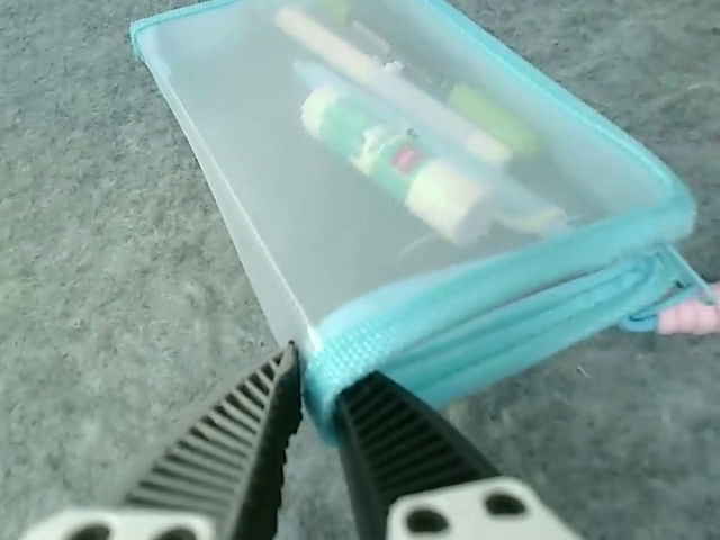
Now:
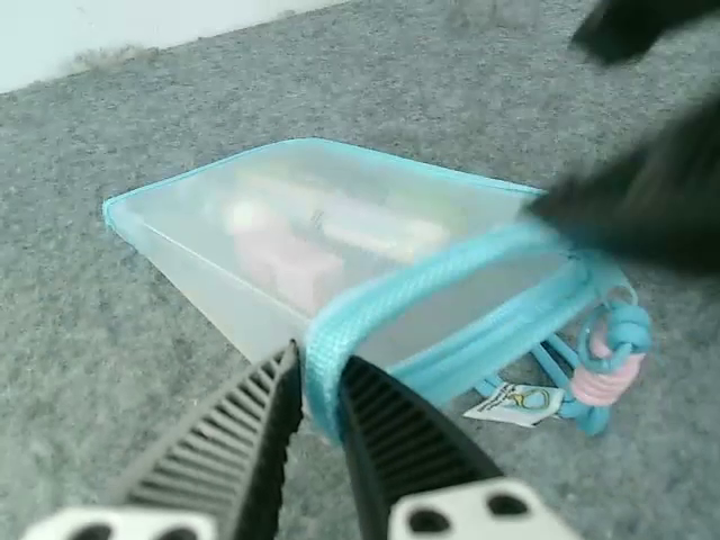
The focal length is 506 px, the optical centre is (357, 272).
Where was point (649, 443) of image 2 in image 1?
out of view
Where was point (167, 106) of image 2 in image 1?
out of view
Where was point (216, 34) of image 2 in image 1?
out of view
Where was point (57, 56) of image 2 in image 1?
out of view
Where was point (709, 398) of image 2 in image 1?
out of view
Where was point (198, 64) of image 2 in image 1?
out of view
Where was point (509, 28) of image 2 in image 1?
out of view
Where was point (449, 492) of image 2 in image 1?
on the gripper
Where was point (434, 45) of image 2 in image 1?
out of view
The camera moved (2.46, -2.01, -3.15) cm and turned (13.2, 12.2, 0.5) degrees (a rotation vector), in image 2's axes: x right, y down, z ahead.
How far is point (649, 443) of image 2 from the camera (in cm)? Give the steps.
Same point in image 1: out of view, so can't triangulate
Estimated depth ≈ 20.4 cm
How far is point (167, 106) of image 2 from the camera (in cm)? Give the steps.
Same point in image 1: out of view, so can't triangulate
Estimated depth ≈ 35.2 cm
